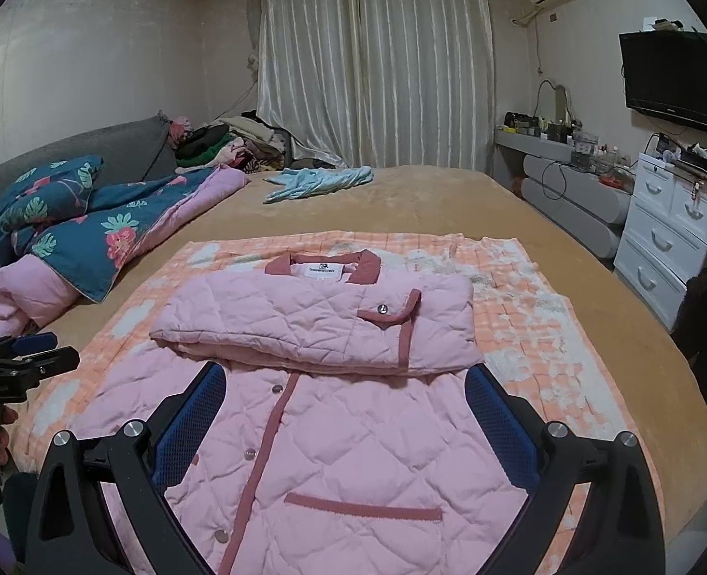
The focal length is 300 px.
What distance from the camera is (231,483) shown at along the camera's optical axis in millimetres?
227

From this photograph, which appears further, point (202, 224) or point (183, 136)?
point (183, 136)

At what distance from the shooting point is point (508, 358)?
379 millimetres

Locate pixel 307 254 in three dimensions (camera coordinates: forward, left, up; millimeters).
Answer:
(710, 112, 80)

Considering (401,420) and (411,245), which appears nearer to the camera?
(401,420)

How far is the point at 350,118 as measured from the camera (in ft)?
7.869

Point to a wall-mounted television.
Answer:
(671,78)

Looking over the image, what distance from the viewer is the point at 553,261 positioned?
0.616 meters

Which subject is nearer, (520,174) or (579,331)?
(579,331)

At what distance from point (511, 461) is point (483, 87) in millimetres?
3036

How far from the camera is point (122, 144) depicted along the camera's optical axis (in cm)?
132.4

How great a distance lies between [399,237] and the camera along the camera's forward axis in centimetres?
73.2

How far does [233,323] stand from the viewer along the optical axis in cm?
38.7

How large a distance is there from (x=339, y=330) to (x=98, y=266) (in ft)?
2.453

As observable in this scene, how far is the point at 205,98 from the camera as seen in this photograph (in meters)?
2.355

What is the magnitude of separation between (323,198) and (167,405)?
3.752 ft

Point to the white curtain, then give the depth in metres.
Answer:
(372, 64), 2.110 metres

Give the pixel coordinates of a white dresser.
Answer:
[671, 237]

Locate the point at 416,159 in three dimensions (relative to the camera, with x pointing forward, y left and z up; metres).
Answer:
(2.593, -0.601, 1.212)

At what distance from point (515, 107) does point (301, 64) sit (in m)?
2.103
